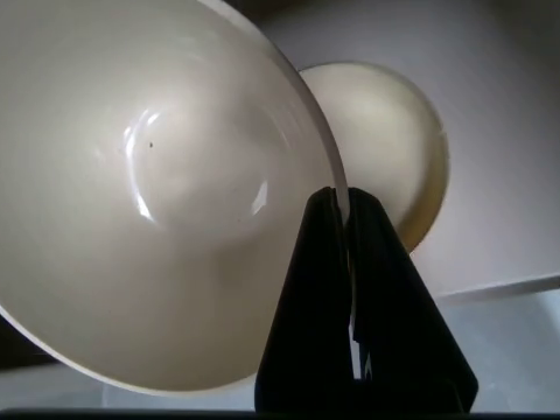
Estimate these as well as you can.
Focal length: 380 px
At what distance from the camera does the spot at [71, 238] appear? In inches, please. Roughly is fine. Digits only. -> 7
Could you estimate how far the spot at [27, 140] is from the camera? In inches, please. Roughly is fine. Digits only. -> 7
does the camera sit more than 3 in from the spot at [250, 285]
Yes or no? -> Yes.
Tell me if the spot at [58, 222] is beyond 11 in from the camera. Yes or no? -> No.
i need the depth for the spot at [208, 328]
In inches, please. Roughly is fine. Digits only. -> 7
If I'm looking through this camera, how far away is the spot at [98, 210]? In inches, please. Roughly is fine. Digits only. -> 7
